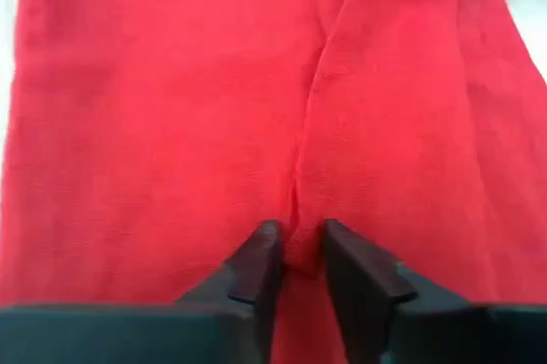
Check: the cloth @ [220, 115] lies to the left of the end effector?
Yes.
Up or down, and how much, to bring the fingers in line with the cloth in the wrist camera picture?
Up 3.8 cm.
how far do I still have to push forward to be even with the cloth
2.6 cm.
